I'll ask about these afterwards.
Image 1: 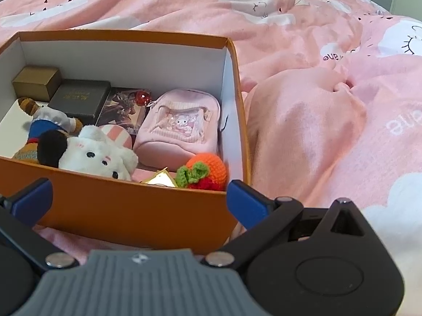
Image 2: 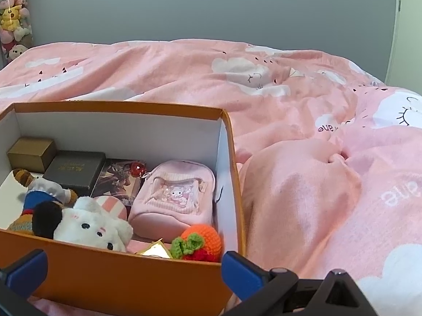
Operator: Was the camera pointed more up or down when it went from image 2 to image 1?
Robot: down
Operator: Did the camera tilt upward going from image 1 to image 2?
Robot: yes
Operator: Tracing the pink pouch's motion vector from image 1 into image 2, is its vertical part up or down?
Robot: down
